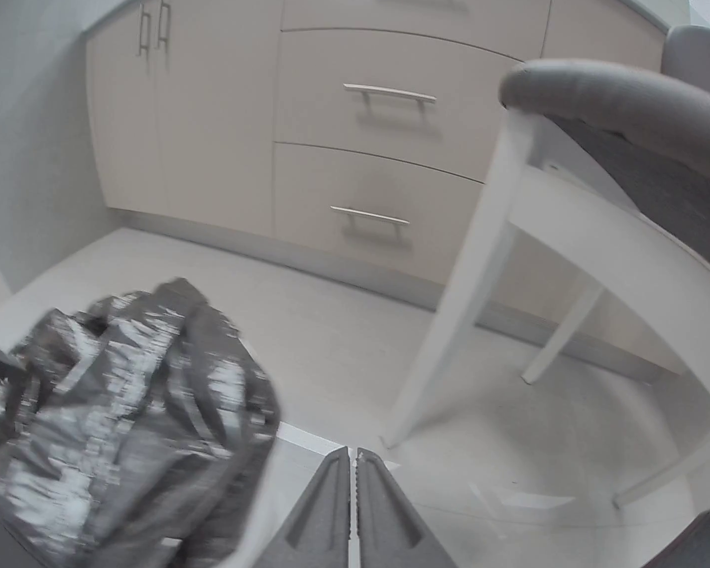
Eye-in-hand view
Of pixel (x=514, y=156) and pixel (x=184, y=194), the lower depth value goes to pixel (x=514, y=156).
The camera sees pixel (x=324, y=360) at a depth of 470 mm.
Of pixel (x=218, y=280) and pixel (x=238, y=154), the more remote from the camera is pixel (x=218, y=280).
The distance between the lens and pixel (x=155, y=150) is 566 mm.
